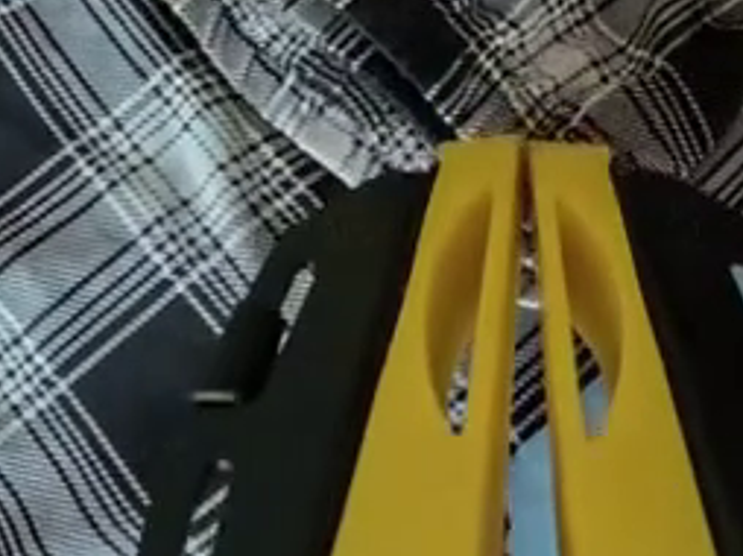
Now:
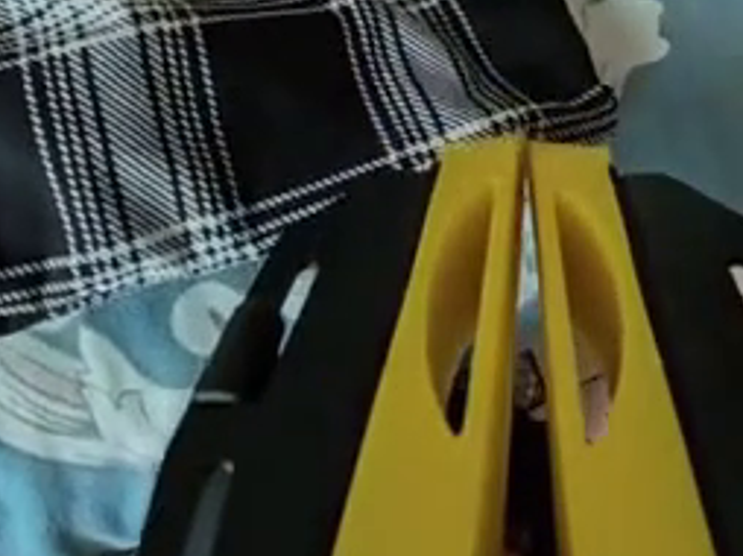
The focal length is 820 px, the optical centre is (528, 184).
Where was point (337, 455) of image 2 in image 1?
on the gripper
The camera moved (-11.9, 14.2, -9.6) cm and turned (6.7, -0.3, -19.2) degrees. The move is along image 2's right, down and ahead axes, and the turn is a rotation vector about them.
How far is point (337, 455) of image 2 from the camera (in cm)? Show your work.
In image 1: it moves with the camera, so can't triangulate
Depth ≈ 7.7 cm
